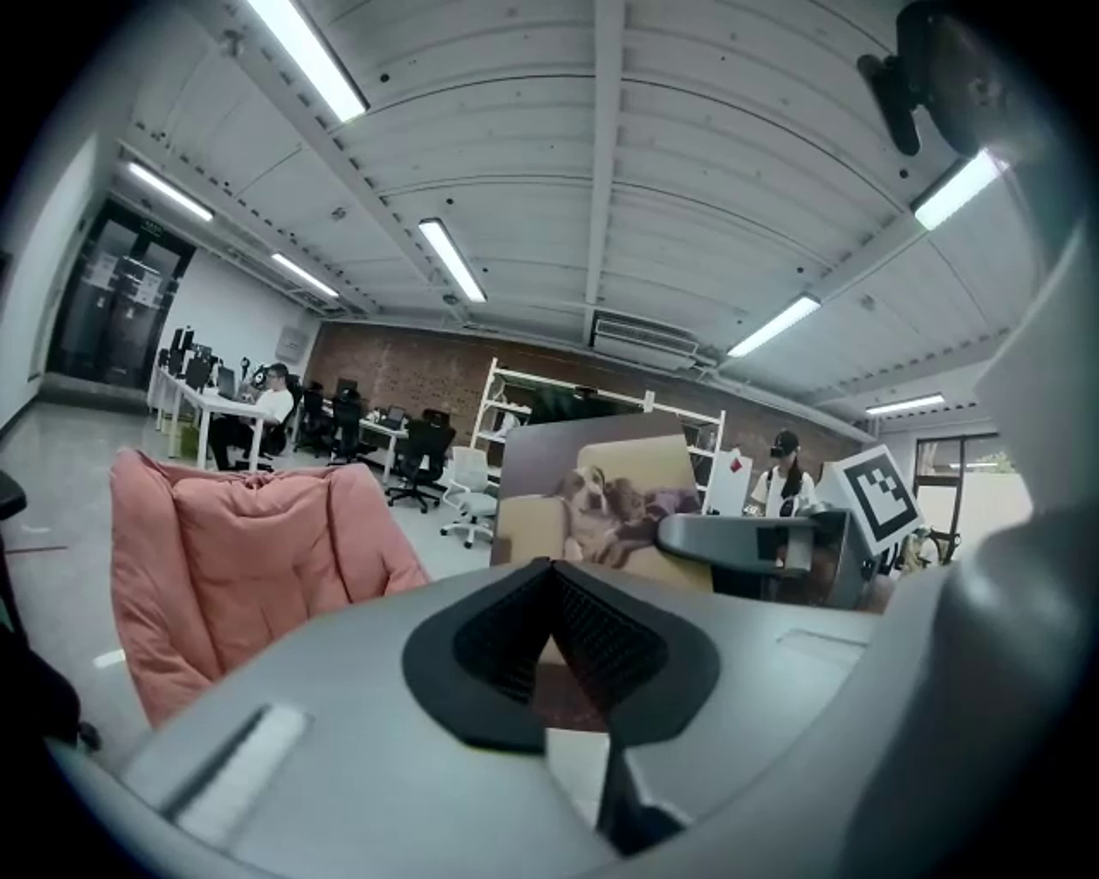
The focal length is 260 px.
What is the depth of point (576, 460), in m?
0.206
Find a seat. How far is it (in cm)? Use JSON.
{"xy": [471, 502], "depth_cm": 227.8}
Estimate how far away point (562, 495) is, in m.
0.190
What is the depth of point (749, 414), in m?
3.441
